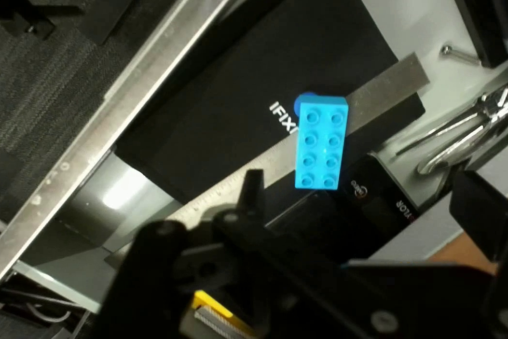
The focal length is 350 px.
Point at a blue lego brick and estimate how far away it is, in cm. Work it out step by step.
Pixel: (323, 120)
Endpoints: (320, 188), (323, 96)
Size in the image = √((323 − 320)² + (188 − 96)²) = 92 px
Physical size ≈ 6.3 cm
Depth = focal length × physical size / size in the image = 350 × 6.3 / 92 = 24.0 cm
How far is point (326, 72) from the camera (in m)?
0.224
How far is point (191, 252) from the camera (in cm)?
10.9
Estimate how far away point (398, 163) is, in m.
0.317
